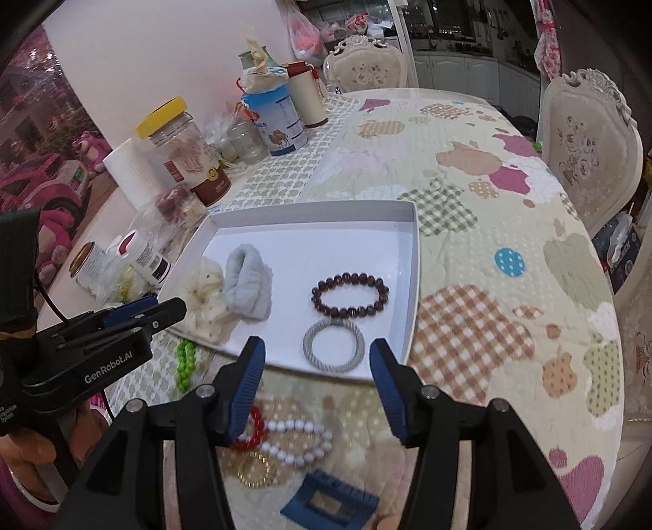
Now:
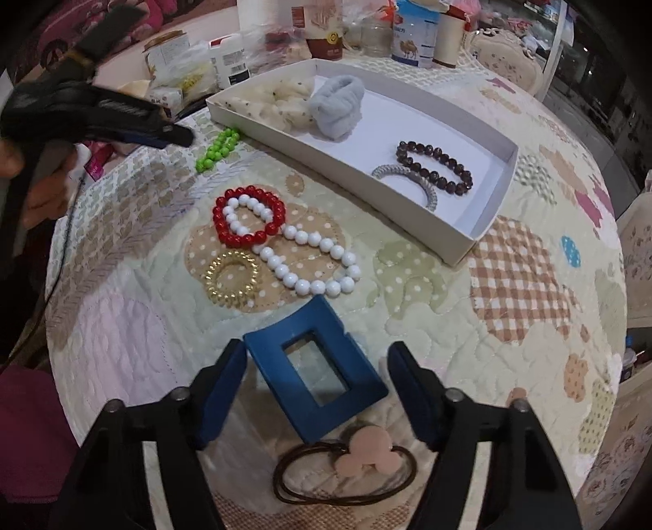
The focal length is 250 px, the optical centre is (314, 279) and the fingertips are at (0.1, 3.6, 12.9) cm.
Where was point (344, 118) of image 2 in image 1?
[258, 299]
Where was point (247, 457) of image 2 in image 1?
out of view
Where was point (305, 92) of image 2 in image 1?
[217, 281]
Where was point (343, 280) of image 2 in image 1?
[322, 445]
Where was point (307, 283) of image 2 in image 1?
[300, 458]
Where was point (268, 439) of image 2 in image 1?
out of view
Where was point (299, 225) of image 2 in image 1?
[275, 416]
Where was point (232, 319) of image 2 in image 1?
[270, 492]
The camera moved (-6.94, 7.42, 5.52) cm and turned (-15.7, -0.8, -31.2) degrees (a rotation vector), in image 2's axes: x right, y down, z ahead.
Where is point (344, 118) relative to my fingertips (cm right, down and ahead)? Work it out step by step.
Same point in image 1: (258, 299)
Lens distortion: too large to triangulate
Estimated depth ≈ 20.2 cm
Right of the camera ≈ 2.9 cm
Down from the camera ≈ -15.4 cm
Offset = (right, down, depth) − fingertips = (2.9, -15.4, 20.2) − (0.1, 3.6, 12.9) = (2.8, -19.0, 7.3) cm
Between the fingers? no
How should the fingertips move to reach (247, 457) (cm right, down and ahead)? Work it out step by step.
Same point in image 1: out of view, so can't triangulate
Estimated depth ≈ 11.6 cm
Right of the camera ≈ -3.9 cm
Down from the camera ≈ 10.5 cm
Offset = (right, down, depth) − fingertips = (-3.9, 10.5, 11.6) − (0.1, 3.6, 12.9) = (-4.0, 6.9, -1.3) cm
Between the fingers? no
